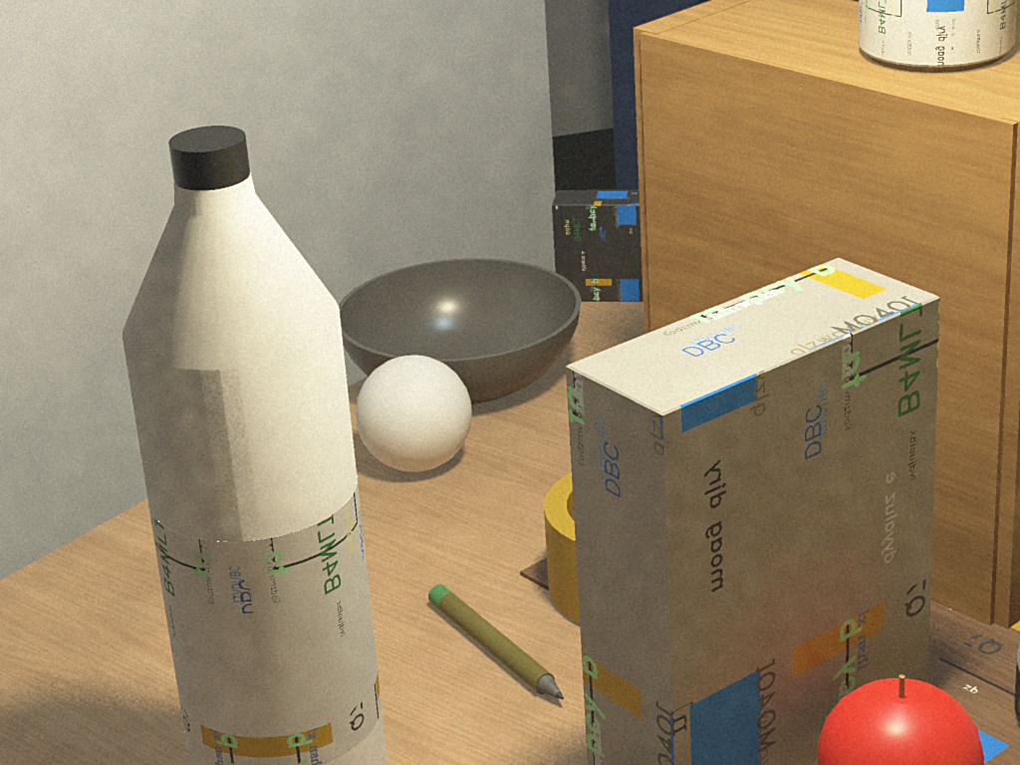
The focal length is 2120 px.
- The bowl located at (464, 321) and the box located at (754, 518): which is further from the camera?
- the bowl
- The spot at (573, 216) and the marker located at (494, 641): which is further from the camera?
- the spot at (573, 216)
- The spot at (976, 575) and the spot at (293, 157): which is further from the camera?
- the spot at (293, 157)
- The spot at (975, 581) and the spot at (456, 250): which is further from the camera?
- the spot at (456, 250)
